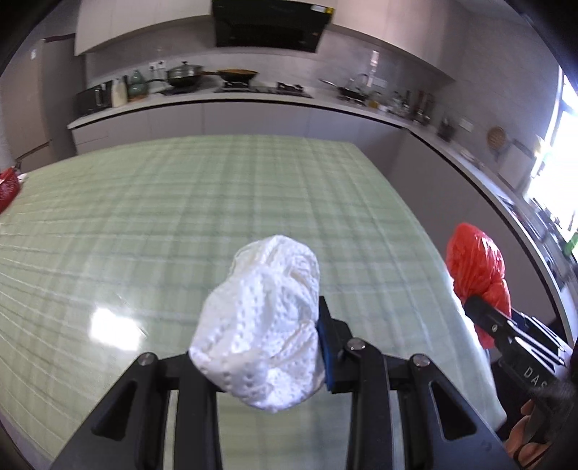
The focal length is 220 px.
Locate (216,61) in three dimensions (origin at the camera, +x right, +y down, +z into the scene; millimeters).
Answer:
(-551, -1589, 1339)

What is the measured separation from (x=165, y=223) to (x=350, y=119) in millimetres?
1606

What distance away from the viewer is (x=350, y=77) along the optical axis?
1521 millimetres

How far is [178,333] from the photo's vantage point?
0.173 metres

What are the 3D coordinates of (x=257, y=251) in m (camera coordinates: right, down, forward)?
(-0.011, 0.002, 0.103)

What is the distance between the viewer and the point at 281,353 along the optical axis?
0.080m

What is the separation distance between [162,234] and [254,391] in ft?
0.788

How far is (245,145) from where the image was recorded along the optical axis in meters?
0.449

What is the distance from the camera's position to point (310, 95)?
140.8cm

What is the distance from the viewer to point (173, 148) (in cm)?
42.2

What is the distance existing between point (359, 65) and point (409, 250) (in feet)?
6.841

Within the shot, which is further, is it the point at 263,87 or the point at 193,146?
the point at 263,87

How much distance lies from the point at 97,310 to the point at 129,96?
2.039 m

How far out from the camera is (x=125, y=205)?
0.278 m

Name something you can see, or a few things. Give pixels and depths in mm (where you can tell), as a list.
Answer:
- red plastic bag [477,275]
- green checked table [181,203]: 292 mm
- crumpled white paper towel [264,318]: 83 mm
- kitchen counter [253,96]: 1239 mm

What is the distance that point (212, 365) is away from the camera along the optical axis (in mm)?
63

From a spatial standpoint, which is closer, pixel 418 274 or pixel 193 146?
pixel 418 274

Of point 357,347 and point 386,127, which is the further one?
point 386,127
